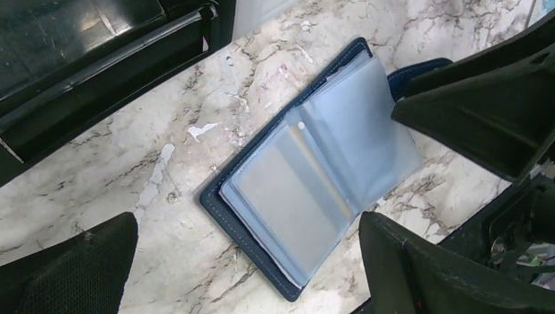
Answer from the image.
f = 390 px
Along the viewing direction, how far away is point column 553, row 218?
415 mm
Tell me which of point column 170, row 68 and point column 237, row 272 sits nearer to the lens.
point column 170, row 68
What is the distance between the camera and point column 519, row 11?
402 mm
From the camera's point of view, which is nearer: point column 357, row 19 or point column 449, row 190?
point column 357, row 19
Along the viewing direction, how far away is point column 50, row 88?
135 mm
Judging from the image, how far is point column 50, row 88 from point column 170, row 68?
50 mm
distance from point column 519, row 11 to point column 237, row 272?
384 mm
